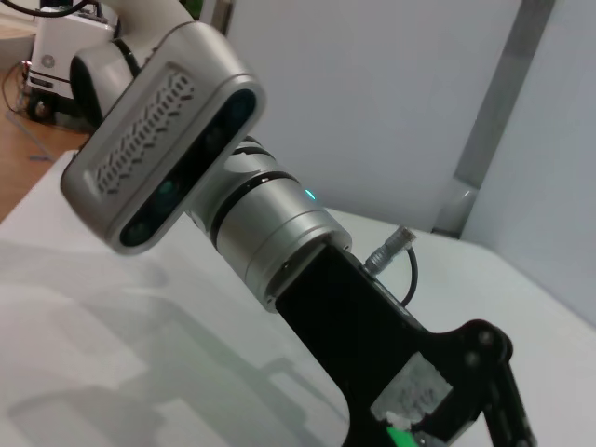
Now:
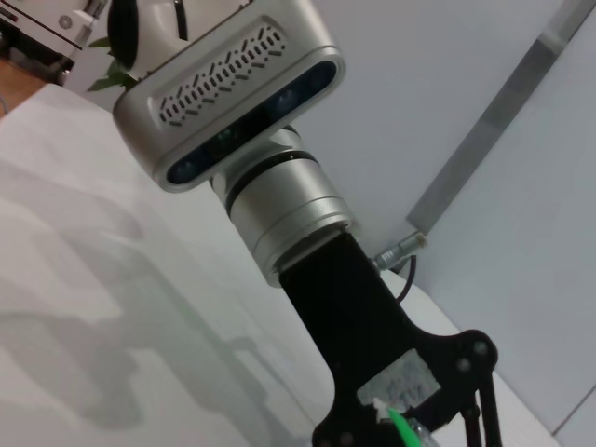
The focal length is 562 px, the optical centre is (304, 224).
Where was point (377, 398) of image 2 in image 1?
[390, 411]
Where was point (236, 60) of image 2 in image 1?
[153, 114]
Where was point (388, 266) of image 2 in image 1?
[379, 269]
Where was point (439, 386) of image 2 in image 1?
[450, 387]
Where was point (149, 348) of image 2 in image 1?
[177, 398]
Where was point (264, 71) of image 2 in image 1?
[181, 118]
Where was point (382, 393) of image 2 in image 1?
[394, 405]
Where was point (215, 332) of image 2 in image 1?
[248, 362]
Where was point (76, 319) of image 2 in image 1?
[100, 387]
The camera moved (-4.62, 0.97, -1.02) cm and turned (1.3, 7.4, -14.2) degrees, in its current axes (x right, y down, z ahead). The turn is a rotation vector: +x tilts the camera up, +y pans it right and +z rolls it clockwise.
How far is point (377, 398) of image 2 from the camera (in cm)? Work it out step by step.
Same point in image 1: (390, 411)
Lens distortion: small
Corrected for the turn = (390, 411) rotated by (-1.3, -7.4, 14.2) degrees = (268, 431)
Disparity in x = 268 - 377 = -109 px
Pixels from centre = 268 - 304 = -36 px
Depth = (focal length · move right - pixels from centre · move ahead) / disparity = (562 · (-4.62) - (-36) · (-1.02)) / (-109) = (-2596.44 - 36.72) / (-109) = -2633.16 / (-109) = 24.2 cm
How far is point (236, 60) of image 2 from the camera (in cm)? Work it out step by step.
Same point in image 1: (153, 114)
Lens distortion: small
Corrected for the turn = (153, 114) rotated by (-1.3, -7.4, 14.2) degrees = (106, 79)
Disparity in x = 106 - 236 = -130 px
Pixels from centre = 106 - 304 = -198 px
Depth = (focal length · move right - pixels from centre · move ahead) / disparity = (562 · (-4.62) - (-198) · (-1.02)) / (-130) = (-2596.44 - 201.96) / (-130) = -2798.4 / (-130) = 21.5 cm
